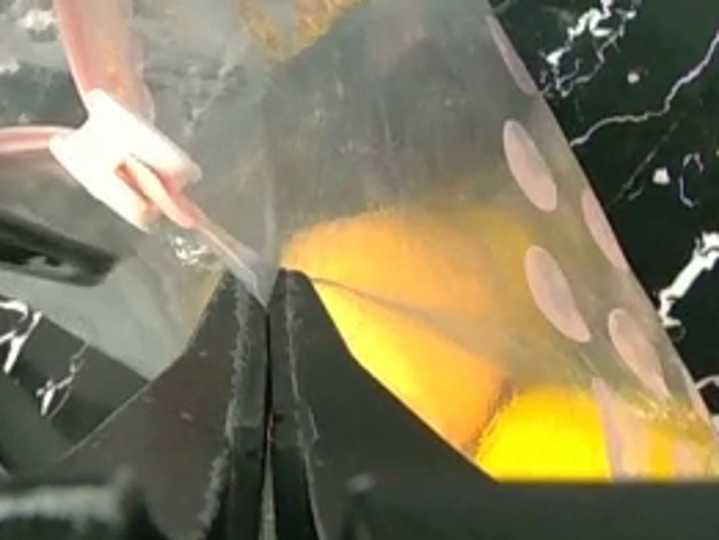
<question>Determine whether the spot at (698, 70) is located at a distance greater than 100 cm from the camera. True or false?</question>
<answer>False.</answer>
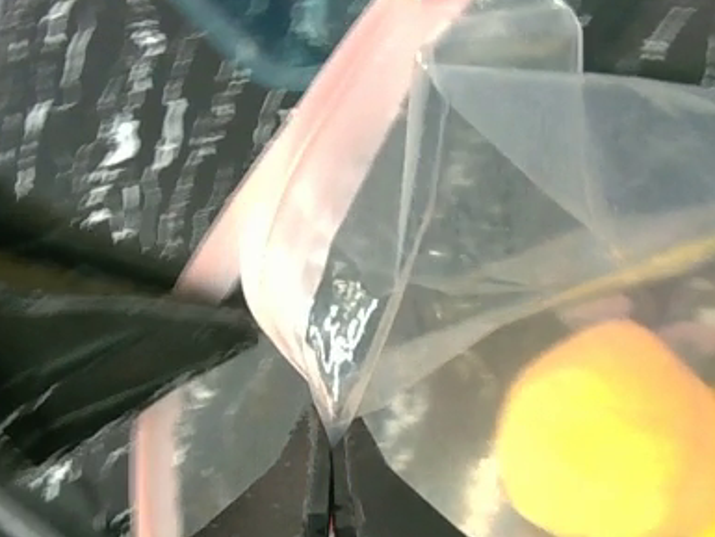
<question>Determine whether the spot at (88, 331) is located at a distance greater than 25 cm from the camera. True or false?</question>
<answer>False.</answer>
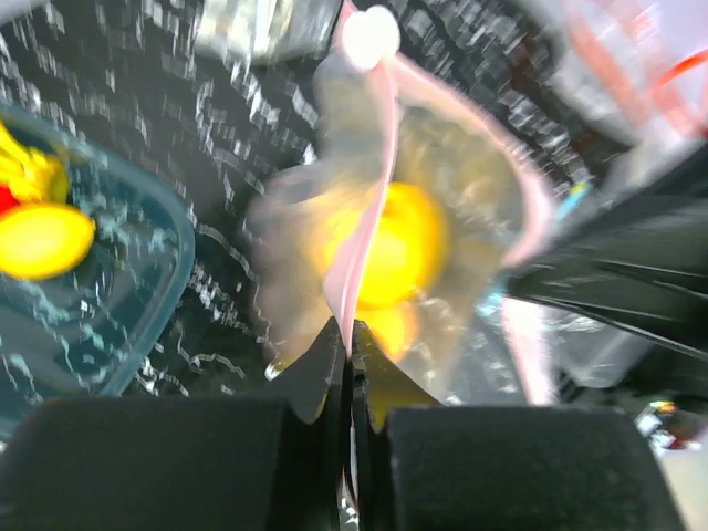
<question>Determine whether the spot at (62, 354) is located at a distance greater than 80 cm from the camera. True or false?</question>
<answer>False.</answer>
